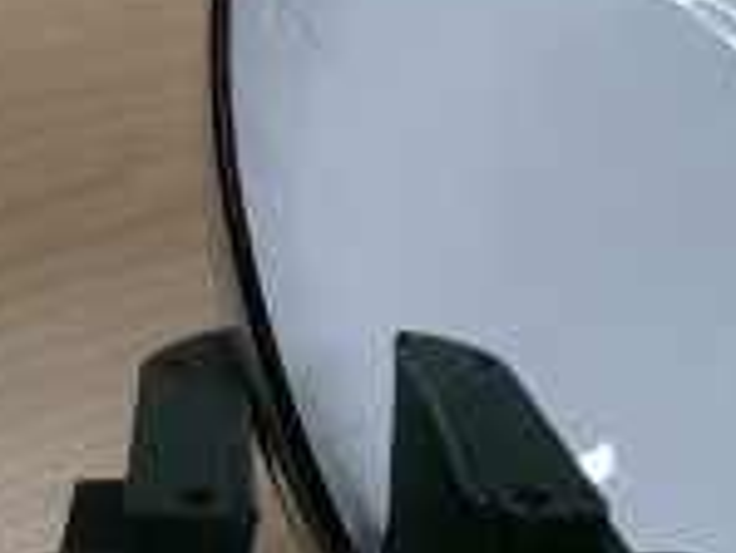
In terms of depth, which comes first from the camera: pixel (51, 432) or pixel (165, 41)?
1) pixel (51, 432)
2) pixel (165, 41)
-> 1) pixel (51, 432)
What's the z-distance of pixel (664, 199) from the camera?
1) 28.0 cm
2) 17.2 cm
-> 2) 17.2 cm
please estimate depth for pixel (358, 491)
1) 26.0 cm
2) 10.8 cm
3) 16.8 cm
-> 2) 10.8 cm
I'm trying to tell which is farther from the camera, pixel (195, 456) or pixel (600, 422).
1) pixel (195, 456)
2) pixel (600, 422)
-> 2) pixel (600, 422)
